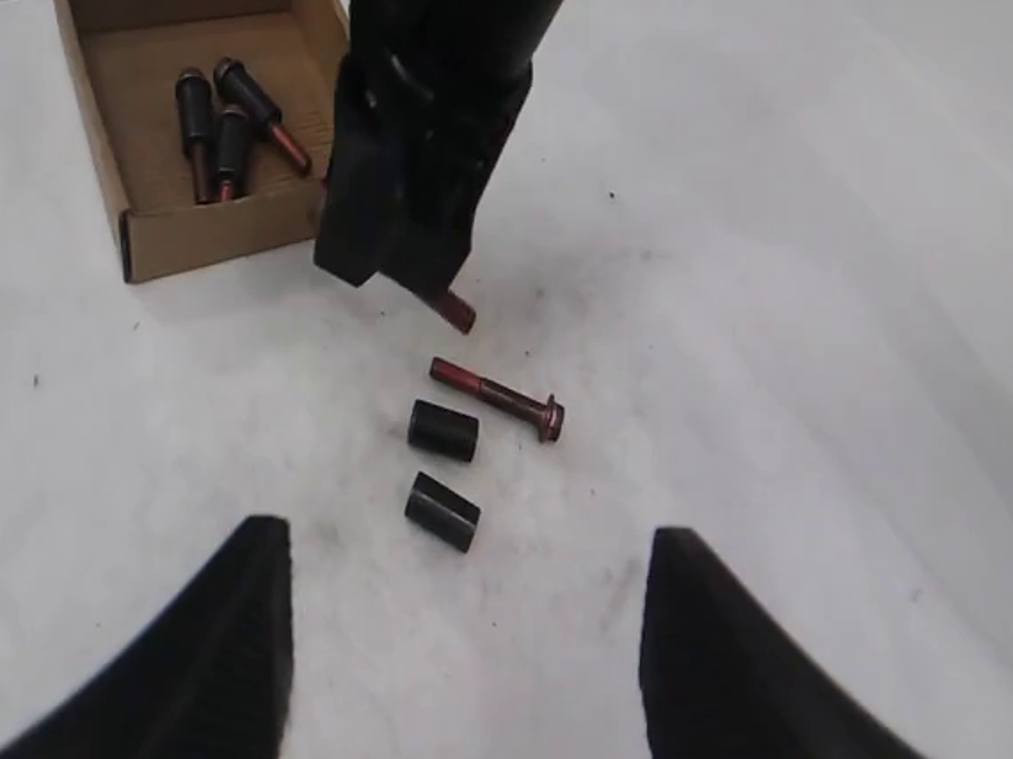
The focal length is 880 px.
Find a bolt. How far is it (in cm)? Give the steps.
Pixel: (546, 416)
Edge pixels: (449, 361), (561, 426)
Apparent span = sqrt((561 - 449)**2 + (426 - 361)**2) = 129 px
Real span ~ 5.6 cm
Distance from the camera = focal length * real span / apparent span = 880 * 5.6 / 129 = 38.2 cm
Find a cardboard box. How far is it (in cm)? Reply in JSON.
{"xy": [155, 9], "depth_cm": 45.4}
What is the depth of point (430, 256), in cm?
29.2
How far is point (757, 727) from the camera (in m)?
0.08
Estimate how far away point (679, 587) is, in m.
0.10
